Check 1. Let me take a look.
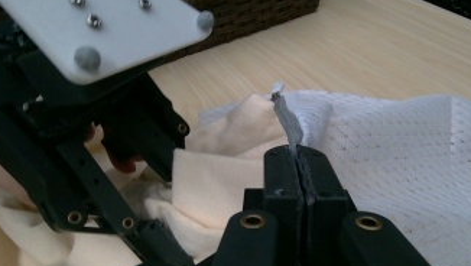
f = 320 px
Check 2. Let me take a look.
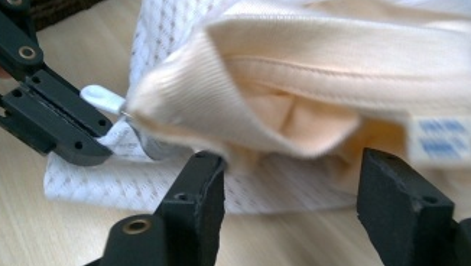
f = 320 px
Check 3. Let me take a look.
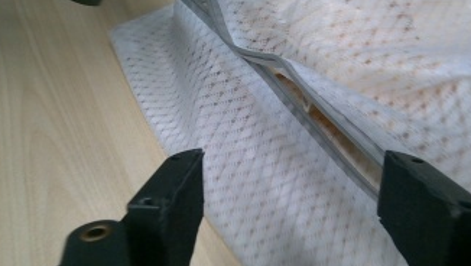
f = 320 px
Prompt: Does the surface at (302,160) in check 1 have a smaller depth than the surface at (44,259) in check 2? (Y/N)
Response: Y

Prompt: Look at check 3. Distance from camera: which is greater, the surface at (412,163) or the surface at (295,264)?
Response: surface at (295,264)

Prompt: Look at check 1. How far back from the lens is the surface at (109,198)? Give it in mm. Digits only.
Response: 142

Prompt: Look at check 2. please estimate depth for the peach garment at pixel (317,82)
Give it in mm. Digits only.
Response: 85

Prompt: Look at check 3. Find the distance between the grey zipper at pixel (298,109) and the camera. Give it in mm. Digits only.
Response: 154

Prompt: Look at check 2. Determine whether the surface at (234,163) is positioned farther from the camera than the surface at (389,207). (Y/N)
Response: Y

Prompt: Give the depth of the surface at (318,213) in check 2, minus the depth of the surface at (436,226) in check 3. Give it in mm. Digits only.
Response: 84

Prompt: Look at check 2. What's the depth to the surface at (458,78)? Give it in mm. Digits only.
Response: 78

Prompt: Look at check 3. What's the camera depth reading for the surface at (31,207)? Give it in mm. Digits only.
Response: 170

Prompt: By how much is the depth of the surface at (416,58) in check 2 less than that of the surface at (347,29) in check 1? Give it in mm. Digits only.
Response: 299

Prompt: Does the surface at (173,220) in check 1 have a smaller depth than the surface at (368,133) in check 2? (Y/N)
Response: N

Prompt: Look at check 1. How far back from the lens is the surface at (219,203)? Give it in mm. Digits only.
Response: 149

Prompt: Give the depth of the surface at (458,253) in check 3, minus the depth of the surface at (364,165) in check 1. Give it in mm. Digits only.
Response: -135

